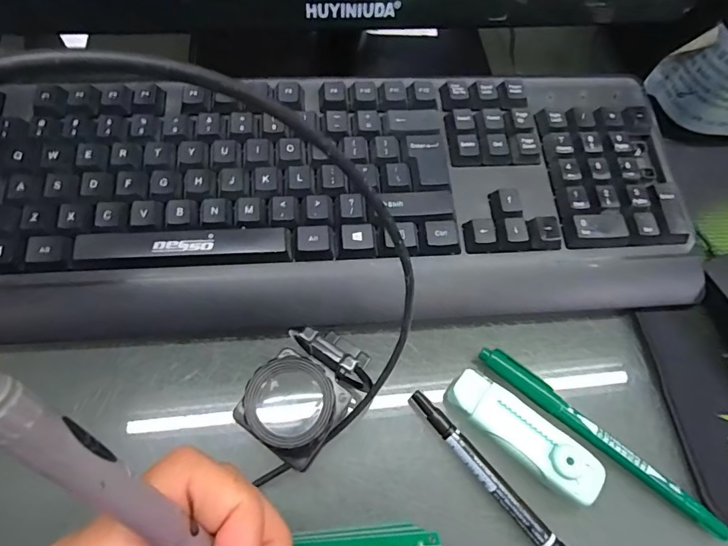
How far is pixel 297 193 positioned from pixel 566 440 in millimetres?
193

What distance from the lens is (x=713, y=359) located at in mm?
269

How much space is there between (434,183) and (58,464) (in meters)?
0.225

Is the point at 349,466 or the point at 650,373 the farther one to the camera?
the point at 650,373

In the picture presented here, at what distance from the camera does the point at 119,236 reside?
9.31 inches

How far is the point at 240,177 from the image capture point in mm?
254

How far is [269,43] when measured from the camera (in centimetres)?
39.5

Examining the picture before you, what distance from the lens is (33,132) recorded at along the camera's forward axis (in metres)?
0.252

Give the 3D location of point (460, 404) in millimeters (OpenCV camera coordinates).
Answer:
(50, 68, 232)

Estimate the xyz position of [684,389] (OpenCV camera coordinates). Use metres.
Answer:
(0.182, 0.066, 0.258)

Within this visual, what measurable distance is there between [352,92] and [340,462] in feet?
0.720

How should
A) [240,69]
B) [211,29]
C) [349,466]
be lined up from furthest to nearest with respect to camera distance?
[240,69]
[211,29]
[349,466]

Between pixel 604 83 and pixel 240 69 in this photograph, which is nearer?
pixel 604 83

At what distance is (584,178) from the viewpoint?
10.88 inches

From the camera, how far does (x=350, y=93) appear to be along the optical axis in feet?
0.923

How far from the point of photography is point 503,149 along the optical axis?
10.99 inches

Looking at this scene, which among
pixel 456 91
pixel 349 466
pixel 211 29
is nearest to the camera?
pixel 349 466

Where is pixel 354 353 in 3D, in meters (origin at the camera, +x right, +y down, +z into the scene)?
(-0.006, 0.045, 0.247)

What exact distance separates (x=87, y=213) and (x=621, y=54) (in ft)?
1.381

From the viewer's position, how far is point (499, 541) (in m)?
0.217

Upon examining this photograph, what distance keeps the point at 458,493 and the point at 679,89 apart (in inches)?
12.32

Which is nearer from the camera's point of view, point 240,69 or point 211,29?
point 211,29

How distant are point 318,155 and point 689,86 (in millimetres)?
264
